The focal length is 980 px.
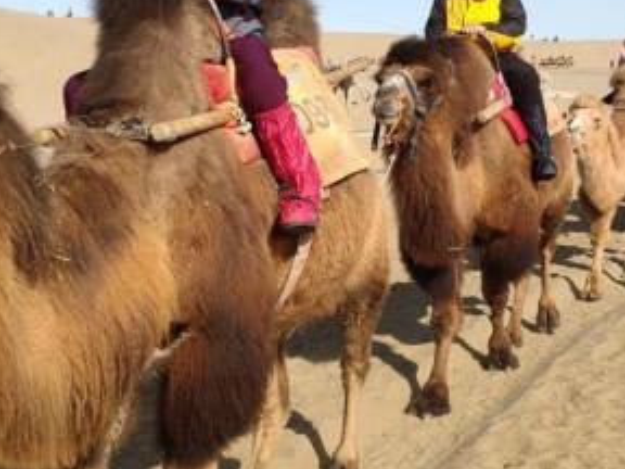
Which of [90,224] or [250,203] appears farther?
[250,203]

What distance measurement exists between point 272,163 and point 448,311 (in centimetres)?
307

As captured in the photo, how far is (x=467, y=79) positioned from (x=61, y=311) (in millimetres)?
4142

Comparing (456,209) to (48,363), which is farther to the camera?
(456,209)

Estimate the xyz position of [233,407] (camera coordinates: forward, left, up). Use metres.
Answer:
(4.06, 0.32, -0.70)

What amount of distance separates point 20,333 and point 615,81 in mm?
9492

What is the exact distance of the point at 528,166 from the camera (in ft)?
24.8

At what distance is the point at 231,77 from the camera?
4.33 metres

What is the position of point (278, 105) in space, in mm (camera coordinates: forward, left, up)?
(4432, 147, 583)

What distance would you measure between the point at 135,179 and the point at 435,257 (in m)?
3.33

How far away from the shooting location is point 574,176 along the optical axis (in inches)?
361

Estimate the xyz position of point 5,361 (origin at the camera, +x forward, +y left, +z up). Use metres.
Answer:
(3.21, 0.97, -0.40)

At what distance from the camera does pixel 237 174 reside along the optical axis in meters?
4.16

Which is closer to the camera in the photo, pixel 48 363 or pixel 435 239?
pixel 48 363

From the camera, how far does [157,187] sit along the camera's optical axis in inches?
151

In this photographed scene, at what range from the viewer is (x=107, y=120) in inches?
153

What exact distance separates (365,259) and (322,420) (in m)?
1.92

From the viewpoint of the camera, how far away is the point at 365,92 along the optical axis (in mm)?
42970

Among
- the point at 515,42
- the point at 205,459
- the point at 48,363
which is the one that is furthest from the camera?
the point at 515,42

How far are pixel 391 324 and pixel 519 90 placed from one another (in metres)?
3.02

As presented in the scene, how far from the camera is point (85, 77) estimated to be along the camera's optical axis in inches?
170

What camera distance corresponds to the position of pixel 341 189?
17.3 ft

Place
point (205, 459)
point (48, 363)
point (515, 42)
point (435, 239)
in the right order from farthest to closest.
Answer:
point (515, 42), point (435, 239), point (205, 459), point (48, 363)
